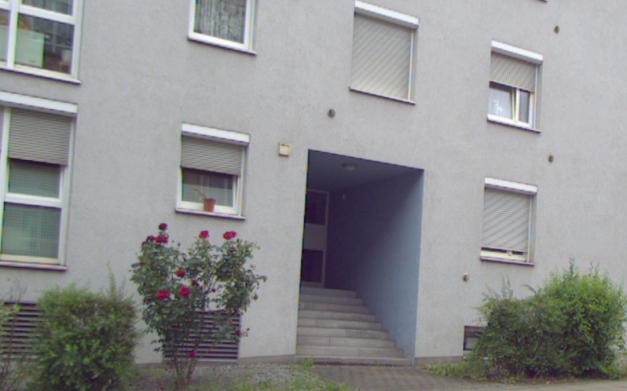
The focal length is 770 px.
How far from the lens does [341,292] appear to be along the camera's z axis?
1644 centimetres

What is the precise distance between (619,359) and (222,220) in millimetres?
7475

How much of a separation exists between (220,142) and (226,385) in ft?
14.3

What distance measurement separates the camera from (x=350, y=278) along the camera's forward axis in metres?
16.9

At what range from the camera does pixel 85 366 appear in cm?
954

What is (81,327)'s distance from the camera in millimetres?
9498

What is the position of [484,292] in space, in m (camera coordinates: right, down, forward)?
(2.92, 1.58, 12.93)

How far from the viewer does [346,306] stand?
622 inches

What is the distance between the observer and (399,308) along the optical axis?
15.0 m

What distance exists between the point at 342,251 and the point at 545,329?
579 cm

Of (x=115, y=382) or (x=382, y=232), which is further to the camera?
(x=382, y=232)

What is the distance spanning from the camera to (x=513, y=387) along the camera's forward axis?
11154mm

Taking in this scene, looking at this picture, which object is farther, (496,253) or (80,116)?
(496,253)

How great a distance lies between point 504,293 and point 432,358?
2.31 metres

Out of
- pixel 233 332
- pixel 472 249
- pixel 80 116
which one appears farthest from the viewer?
pixel 472 249

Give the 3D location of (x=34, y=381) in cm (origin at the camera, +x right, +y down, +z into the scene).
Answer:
(-337, 217, 950)

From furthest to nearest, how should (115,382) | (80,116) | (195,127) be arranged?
(195,127) → (80,116) → (115,382)

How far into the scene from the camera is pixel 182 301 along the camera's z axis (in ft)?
36.4

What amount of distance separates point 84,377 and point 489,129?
31.5 feet

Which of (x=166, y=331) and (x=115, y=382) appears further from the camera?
(x=166, y=331)

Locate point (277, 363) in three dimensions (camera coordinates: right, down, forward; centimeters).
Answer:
(-59, 270, 1279)

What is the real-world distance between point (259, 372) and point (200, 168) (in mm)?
4673

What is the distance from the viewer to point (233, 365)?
1240cm
